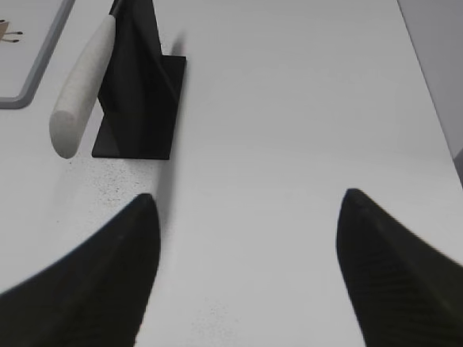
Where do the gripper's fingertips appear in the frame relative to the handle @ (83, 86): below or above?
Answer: below
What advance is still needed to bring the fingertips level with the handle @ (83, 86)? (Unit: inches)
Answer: 6.1
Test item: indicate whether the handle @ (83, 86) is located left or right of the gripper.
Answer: left
